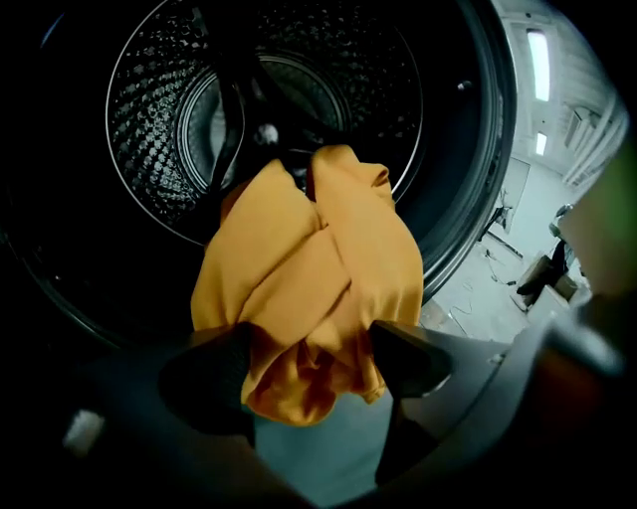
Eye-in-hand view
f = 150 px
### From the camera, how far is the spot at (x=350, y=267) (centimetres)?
Depth: 10.8 centimetres.

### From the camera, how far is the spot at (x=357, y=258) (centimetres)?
Depth: 11.0 centimetres.

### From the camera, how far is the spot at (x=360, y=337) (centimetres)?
Depth: 10.3 centimetres.

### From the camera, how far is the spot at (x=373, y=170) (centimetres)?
Depth: 12.9 centimetres.

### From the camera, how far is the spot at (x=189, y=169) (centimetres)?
Depth: 33.2 centimetres.

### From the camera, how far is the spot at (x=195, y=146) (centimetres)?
Depth: 30.2 centimetres.

